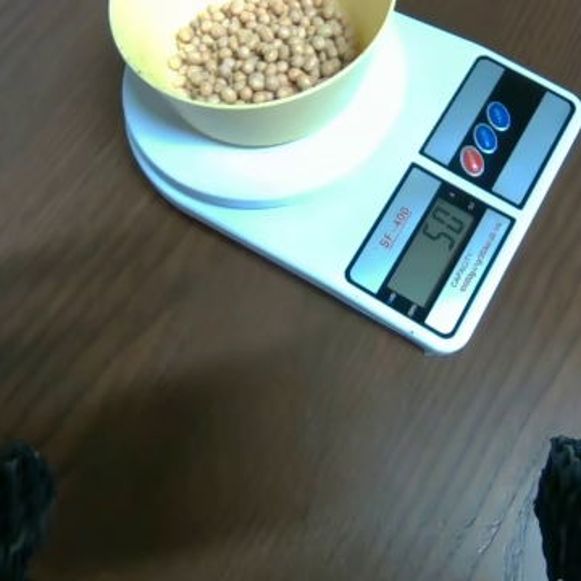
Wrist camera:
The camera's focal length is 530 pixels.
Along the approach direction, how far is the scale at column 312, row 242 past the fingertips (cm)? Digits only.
15.9
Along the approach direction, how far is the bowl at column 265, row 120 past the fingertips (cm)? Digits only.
14.9
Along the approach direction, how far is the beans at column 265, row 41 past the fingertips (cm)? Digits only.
20.8
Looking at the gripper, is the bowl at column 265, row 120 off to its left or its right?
left
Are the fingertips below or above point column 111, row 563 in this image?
above
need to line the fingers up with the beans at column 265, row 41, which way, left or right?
left
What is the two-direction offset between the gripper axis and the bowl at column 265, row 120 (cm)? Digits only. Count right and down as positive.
[-1.3, -4.1]
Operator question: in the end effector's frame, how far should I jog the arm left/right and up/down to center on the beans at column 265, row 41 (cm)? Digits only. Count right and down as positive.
[-1.6, -7.0]
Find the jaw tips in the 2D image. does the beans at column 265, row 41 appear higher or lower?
higher
